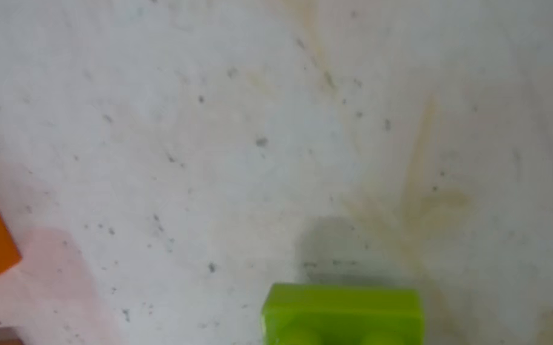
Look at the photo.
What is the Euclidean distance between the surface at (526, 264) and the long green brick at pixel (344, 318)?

4.0 cm

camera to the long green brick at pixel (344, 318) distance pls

7.5 cm

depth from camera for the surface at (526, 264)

7.8 cm

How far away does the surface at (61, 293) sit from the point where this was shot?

12.1 cm

